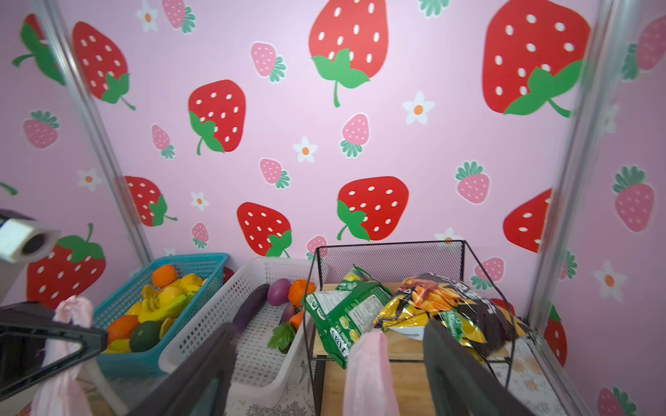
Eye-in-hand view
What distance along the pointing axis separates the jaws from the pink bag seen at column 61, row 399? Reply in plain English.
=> In the pointing direction, the distance still to close between the jaws and the pink bag seen at column 61, row 399 is 1.9 in.
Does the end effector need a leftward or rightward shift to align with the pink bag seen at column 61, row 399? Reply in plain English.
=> With respect to the fingers, the pink bag seen at column 61, row 399 is located on the left.
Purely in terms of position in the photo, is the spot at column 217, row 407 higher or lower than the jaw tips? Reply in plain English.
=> The spot at column 217, row 407 is lower in the photo.
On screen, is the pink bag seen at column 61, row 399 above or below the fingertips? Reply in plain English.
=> The pink bag seen at column 61, row 399 appears below the fingertips in the picture.
